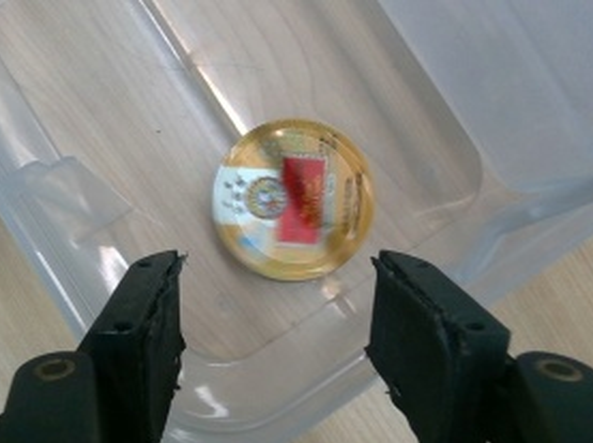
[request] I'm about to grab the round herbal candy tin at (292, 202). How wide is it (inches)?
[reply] About 2.8 in
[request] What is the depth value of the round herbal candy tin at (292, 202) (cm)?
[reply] About 21.2 cm
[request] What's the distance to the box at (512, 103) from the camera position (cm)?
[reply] About 23.4 cm
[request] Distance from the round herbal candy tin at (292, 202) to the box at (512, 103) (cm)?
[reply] About 12.8 cm
